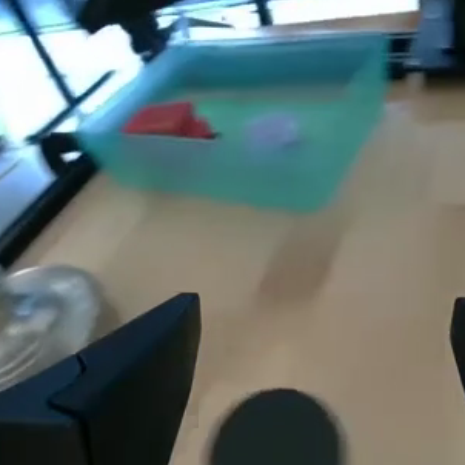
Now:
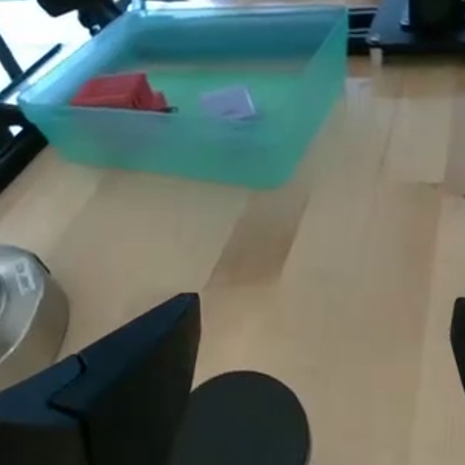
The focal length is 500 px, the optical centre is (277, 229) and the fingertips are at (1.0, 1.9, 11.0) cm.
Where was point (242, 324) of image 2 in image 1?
[280, 344]
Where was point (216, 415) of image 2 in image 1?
[255, 430]
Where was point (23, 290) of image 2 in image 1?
[80, 307]
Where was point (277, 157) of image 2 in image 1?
[317, 181]
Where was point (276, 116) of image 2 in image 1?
[315, 141]
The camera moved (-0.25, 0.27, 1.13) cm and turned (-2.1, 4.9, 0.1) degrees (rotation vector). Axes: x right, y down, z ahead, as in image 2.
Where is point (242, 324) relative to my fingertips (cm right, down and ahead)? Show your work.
Same point in image 1: (280, 344)
Lens distortion: small
Without the rotation = (280, 344) rotated by (2.1, -4.9, -0.1) degrees = (237, 325)
Parallax in x = 237 - 242 = -5 px, too small to triangulate
Depth ≈ 30.3 cm
Right of the camera = (x - centre x) * depth / focal length = (242 - 277) * 30.3 / 500 = -2.1 cm
Down from the camera = (y - centre y) * depth / focal length = (324 - 229) * 30.3 / 500 = 5.8 cm
From the fingertips = (right, down, depth) - fingertips = (-2.1, 5.8, 30.3) - (1.0, 1.9, 11.0) = (-3.1, 3.9, 19.3) cm
If I closed now, would that point be between the fingertips? no
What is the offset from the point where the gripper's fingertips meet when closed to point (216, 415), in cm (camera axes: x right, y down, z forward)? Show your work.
Same point in image 1: (255, 430)
Lens distortion: small
Without the rotation = (255, 430) rotated by (2.1, -4.9, -0.1) degrees = (213, 410)
Parallax in y = 410 - 415 = -5 px, too small to triangulate
Depth ≈ 15.8 cm
Right of the camera = (x - centre x) * depth / focal length = (216 - 277) * 15.8 / 500 = -1.9 cm
Down from the camera = (y - centre y) * depth / focal length = (415 - 229) * 15.8 / 500 = 5.9 cm
From the fingertips = (right, down, depth) - fingertips = (-1.9, 5.9, 15.8) - (1.0, 1.9, 11.0) = (-2.9, 4.0, 4.8) cm
If I closed now, would that point be between the fingertips? no
